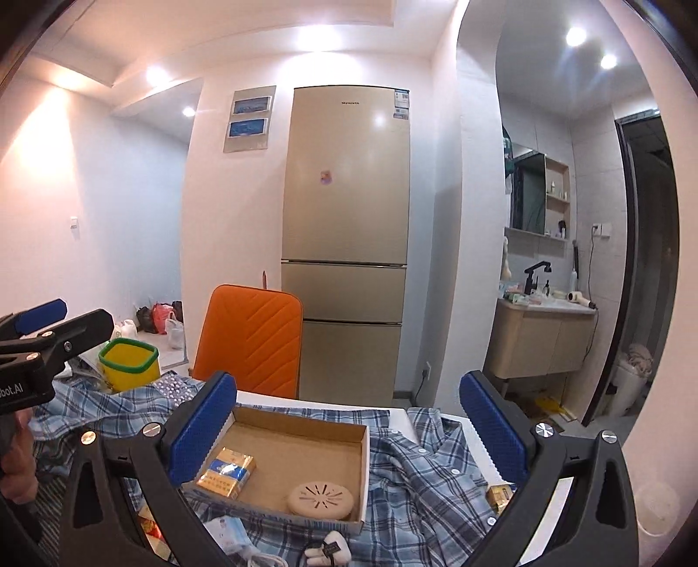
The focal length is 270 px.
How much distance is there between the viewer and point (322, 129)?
3.167 feet

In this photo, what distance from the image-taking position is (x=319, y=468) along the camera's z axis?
329 millimetres

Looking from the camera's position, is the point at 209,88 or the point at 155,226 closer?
the point at 209,88

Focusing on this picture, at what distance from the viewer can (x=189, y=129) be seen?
7.664ft

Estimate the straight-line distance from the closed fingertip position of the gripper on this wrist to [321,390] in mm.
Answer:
1136

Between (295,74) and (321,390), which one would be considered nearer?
(321,390)

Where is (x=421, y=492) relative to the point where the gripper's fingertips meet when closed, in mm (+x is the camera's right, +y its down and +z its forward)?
(90, 211, 128)

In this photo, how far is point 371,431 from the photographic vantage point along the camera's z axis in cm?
42.6

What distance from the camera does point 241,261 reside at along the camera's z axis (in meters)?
1.596

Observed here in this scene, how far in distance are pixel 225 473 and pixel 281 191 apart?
152.8 centimetres

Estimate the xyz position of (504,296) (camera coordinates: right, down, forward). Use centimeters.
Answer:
(80.6, 1.1, 121.7)

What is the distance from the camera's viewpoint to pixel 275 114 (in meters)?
1.402

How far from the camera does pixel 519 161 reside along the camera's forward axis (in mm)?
1343

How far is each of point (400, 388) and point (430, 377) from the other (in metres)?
0.421

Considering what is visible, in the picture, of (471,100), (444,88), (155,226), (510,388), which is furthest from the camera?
(155,226)

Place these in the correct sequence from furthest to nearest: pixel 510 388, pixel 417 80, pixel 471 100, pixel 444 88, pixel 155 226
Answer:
pixel 155 226 > pixel 510 388 > pixel 417 80 > pixel 444 88 > pixel 471 100

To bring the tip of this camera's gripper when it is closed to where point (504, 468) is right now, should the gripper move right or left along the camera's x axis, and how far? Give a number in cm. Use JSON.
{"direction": "right", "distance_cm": 4.8}

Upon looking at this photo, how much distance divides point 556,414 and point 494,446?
210.4 cm

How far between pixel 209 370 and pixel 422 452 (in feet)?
2.225

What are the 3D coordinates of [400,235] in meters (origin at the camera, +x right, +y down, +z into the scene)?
(0.206, -0.234, 1.045)

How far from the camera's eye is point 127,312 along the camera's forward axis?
2271 mm

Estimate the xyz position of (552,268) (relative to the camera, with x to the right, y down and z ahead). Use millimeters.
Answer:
(1466, -188, 1510)

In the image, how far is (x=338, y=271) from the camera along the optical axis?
1076 millimetres

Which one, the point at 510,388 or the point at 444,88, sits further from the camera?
the point at 510,388

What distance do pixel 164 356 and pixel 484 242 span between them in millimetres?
2562

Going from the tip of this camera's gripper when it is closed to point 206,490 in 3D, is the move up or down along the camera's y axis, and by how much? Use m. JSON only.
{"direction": "down", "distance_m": 0.199}

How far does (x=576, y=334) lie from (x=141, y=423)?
1906 millimetres
